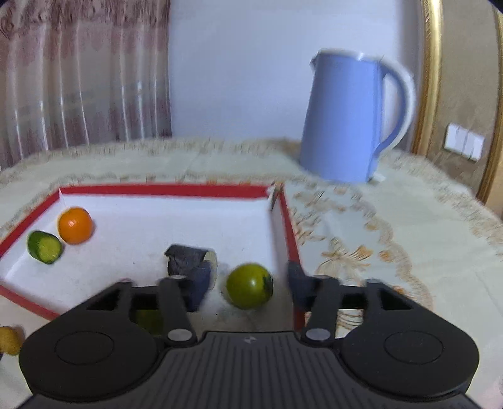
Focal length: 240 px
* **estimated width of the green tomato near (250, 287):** 3.1cm
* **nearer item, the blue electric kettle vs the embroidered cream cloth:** The embroidered cream cloth
